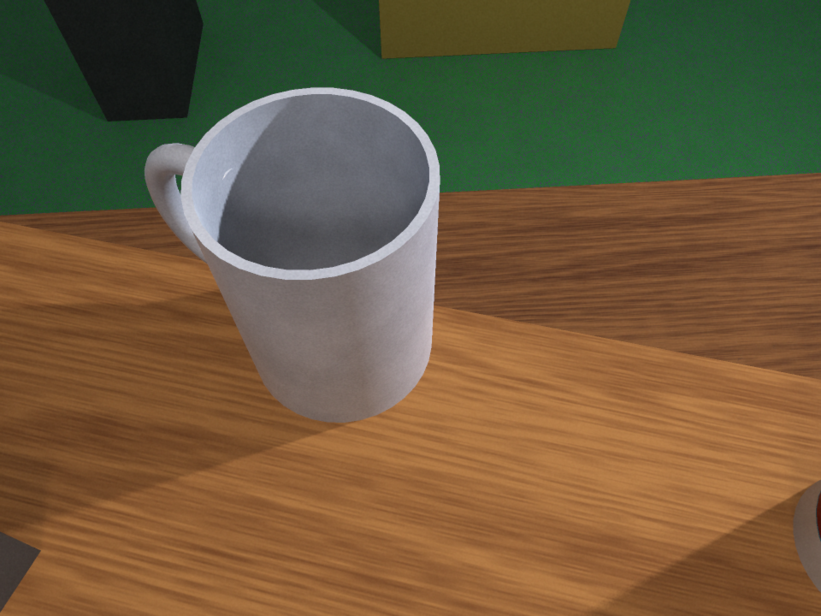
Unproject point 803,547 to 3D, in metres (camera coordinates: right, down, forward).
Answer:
(0.132, 0.080, 0.214)

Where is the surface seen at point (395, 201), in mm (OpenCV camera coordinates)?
(-5, -38, 226)

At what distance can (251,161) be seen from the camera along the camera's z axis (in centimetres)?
20.8

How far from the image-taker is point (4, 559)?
7.98 inches

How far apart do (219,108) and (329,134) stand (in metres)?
1.378

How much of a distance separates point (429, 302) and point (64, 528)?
15.0 centimetres

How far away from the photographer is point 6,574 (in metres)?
0.206

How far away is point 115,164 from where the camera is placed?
4.502 ft

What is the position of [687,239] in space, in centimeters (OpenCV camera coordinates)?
(12.5, -3.1, 28.8)

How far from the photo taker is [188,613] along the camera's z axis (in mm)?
208

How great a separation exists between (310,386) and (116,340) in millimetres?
99

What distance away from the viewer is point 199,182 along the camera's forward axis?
0.185 metres

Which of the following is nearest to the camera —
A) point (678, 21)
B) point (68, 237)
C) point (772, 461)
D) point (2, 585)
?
point (2, 585)

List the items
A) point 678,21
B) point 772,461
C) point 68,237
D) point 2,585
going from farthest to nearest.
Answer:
point 678,21 → point 68,237 → point 772,461 → point 2,585

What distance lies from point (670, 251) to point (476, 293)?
0.090m

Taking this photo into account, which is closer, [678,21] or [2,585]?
[2,585]

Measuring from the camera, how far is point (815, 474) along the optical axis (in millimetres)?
232

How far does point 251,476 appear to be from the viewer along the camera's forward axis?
0.761 ft

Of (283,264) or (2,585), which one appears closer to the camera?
(2,585)

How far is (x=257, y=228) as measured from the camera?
0.757 ft

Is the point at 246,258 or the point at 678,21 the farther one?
the point at 678,21

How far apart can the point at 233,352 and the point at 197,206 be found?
0.092 metres

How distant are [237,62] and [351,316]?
5.084 ft
